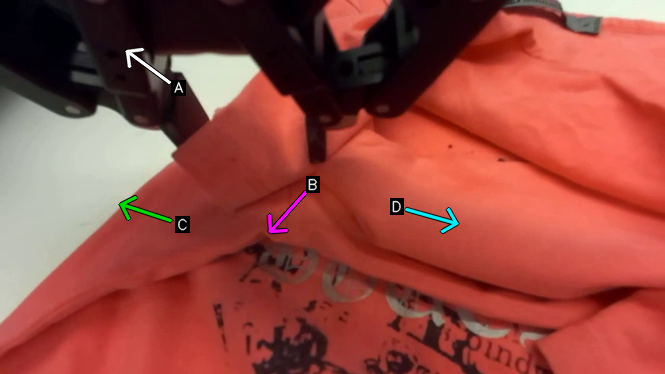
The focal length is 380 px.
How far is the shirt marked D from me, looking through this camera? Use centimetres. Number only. 14.8
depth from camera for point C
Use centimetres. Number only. 18.0
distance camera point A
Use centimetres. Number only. 8.7
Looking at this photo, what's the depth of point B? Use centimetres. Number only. 15.5
